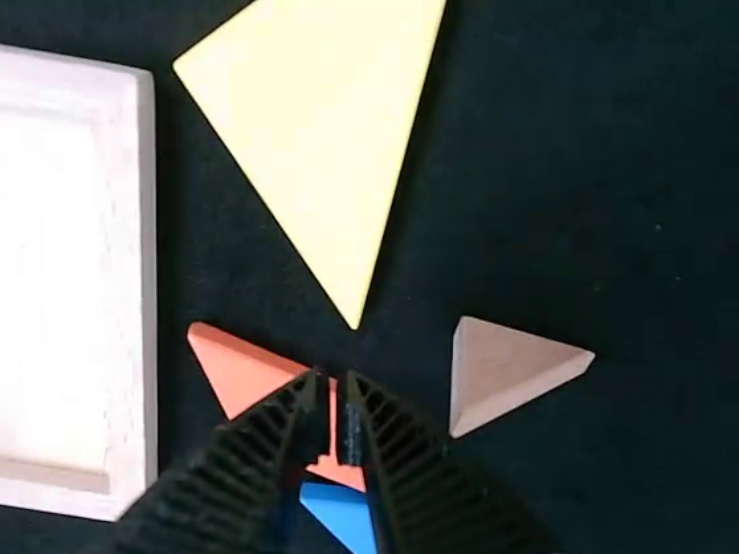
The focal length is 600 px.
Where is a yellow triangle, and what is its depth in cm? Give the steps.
Position in the image: (306, 86)
Opposite edges: (204, 111), (400, 164)
Size in pixels = sqrt((400 - 204)^2 + (164 - 111)^2) = 203 px
Physical size: about 4.2 cm
Distance = focal length * physical size / size in pixels = 600 * 4.2 / 203 = 12.4 cm
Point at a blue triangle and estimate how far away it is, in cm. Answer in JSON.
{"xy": [339, 506], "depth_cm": 16.8}
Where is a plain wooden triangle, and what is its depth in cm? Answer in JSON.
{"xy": [503, 367], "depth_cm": 14.1}
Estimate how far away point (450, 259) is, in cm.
14.0
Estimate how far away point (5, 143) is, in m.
0.129
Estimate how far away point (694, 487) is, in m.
0.169
